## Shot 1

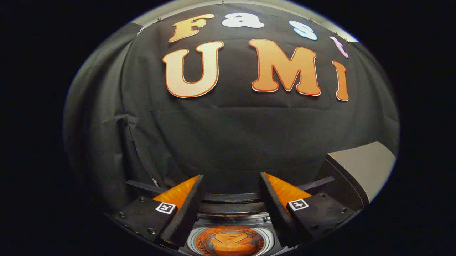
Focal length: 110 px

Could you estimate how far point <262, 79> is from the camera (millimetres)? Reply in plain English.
Point <262, 79> is at a depth of 426 mm.
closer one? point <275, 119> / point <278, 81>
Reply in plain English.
Of point <275, 119> and point <278, 81>, the camera is closer to point <278, 81>.
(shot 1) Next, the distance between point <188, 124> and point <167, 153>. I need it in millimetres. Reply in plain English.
The straight-line distance between point <188, 124> and point <167, 153> is 282 mm.
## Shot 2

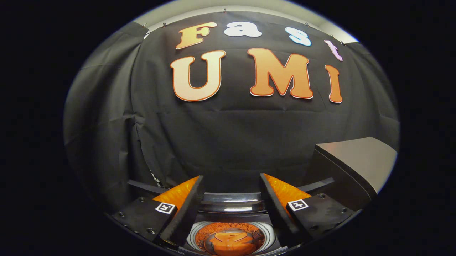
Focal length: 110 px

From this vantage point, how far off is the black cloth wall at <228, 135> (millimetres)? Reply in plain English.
Relative to the camera, the black cloth wall at <228, 135> sits at a depth of 592 mm.
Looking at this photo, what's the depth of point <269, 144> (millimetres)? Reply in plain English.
Point <269, 144> appears at a camera distance of 591 mm.
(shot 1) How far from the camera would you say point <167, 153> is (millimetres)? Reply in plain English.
From the look of it, point <167, 153> is 614 mm from the camera.
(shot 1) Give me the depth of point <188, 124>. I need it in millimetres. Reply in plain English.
From where the picture was taken, point <188, 124> is about 533 mm away.
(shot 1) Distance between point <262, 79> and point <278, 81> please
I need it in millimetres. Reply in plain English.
The actual distance between point <262, 79> and point <278, 81> is close to 68 mm.
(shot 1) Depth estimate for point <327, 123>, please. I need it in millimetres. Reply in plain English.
Point <327, 123> lies at roughly 474 mm from the camera.
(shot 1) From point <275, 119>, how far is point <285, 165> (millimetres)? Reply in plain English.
The distance separating point <275, 119> and point <285, 165> is roughly 326 mm.
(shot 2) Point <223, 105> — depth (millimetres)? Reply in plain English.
The distance from the camera to point <223, 105> is 548 mm.
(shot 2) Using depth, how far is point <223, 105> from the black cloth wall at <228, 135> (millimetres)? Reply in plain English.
A straight line from point <223, 105> to the black cloth wall at <228, 135> would be 176 mm long.
